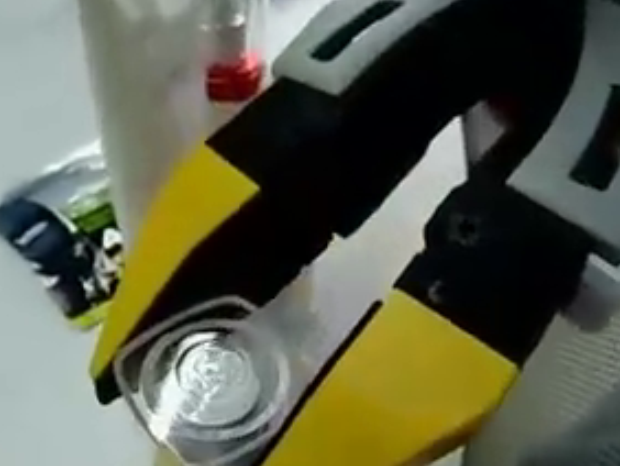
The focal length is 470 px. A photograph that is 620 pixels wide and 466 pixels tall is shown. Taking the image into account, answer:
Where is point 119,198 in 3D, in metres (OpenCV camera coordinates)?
(-0.057, -0.011, 0.133)

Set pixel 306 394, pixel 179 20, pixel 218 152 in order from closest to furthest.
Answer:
1. pixel 306 394
2. pixel 218 152
3. pixel 179 20

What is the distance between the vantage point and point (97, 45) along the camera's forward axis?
0.097 meters

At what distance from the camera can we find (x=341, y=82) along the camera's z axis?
86mm

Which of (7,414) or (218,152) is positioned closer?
(218,152)

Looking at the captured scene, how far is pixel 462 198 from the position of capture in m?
0.067

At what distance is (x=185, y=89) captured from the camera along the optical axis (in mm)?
130

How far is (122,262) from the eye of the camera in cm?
25.4

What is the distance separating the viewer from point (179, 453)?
0.215 ft

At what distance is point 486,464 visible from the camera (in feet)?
0.636

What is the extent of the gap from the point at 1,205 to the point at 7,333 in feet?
0.398

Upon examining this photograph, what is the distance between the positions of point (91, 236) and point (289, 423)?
0.244m

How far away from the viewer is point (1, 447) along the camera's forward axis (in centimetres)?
16.0

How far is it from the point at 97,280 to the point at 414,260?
22.3 cm

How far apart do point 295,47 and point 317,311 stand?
17.4 cm

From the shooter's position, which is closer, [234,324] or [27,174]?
[234,324]

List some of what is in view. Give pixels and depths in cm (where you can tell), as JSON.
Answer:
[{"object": "white tube", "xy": [137, 67], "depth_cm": 10.7}, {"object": "small clear glass bottle", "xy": [209, 390]}]

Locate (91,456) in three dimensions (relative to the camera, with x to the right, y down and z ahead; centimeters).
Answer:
(-9.2, 9.6, 16.8)
